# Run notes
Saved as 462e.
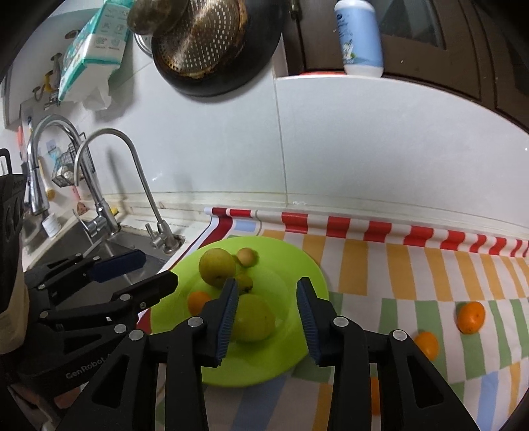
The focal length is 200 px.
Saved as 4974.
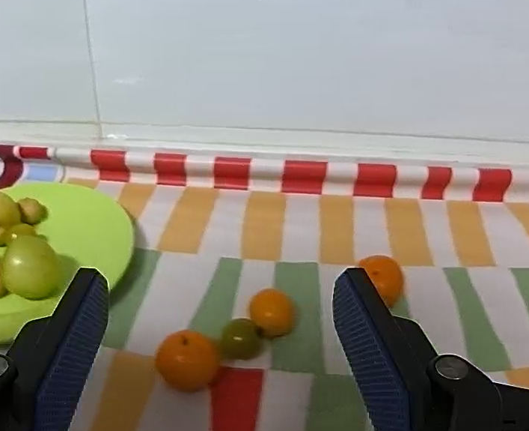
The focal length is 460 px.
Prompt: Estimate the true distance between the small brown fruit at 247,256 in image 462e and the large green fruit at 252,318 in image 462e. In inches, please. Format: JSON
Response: {"estimate_in": 4.4}

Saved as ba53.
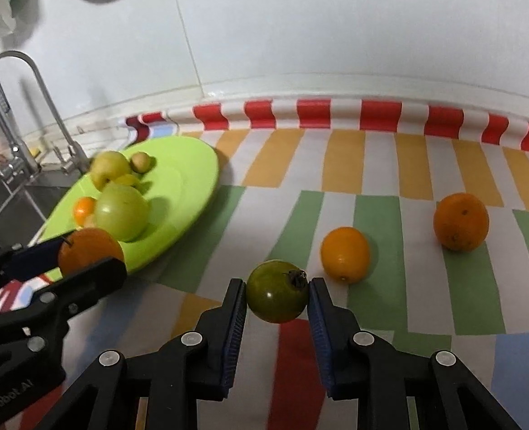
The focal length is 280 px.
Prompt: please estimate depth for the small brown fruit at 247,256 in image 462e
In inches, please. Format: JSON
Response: {"estimate_in": 10.9}

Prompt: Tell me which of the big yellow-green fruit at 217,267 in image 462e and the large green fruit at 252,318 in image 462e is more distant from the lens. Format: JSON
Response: {"estimate": "big yellow-green fruit"}

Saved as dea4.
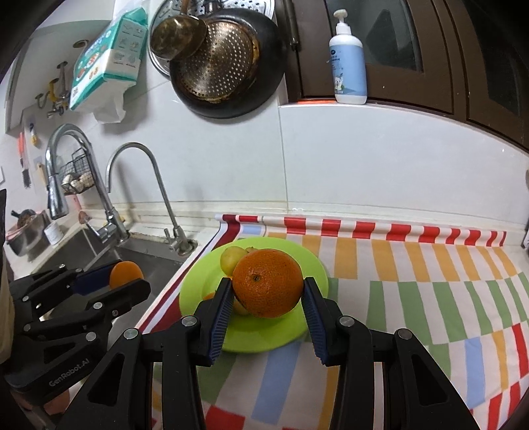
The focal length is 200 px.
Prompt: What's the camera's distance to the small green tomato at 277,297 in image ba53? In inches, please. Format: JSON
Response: {"estimate_in": 4.2}

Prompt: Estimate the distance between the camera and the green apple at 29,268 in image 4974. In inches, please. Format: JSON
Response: {"estimate_in": 12.4}

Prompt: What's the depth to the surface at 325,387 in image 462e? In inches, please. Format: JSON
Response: {"estimate_in": 5.6}

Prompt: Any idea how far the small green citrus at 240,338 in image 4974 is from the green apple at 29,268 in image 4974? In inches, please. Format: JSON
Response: {"estimate_in": 6.5}

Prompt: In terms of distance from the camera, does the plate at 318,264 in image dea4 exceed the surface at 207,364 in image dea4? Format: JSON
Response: {"estimate": true}

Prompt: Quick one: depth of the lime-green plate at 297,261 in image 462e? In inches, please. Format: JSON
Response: {"estimate_in": 10.5}

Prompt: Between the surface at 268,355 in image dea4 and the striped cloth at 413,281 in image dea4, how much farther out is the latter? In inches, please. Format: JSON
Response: {"estimate_in": 2.0}

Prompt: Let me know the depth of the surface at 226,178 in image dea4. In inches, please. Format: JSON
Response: {"estimate_in": 16.3}

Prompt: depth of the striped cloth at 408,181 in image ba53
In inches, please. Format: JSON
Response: {"estimate_in": 8.8}

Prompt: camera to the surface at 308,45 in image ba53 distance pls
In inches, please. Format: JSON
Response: {"estimate_in": 10.4}

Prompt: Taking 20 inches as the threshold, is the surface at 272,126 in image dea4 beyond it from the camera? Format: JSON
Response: {"estimate": false}

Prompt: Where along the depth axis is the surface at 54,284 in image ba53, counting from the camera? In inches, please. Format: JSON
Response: {"estimate_in": 3.7}

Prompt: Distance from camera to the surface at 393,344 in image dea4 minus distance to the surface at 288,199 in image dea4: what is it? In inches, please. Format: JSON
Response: {"estimate_in": -13.4}

